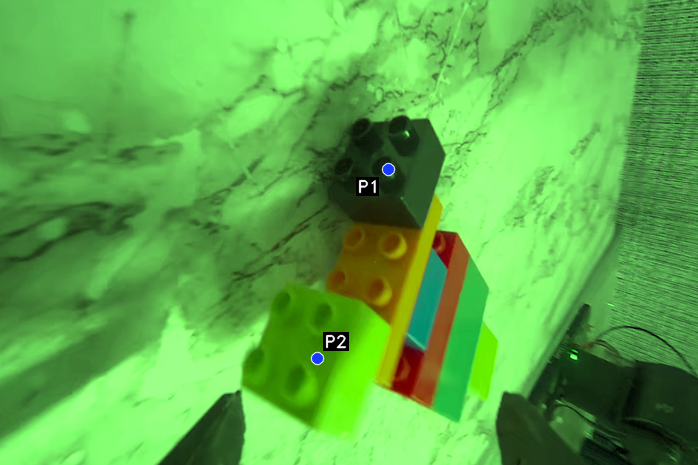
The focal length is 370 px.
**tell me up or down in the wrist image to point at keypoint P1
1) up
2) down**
1

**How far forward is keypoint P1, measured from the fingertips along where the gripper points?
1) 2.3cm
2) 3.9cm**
2

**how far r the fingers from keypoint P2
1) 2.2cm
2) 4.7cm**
1

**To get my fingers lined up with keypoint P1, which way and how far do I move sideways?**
Right 0.7cm.

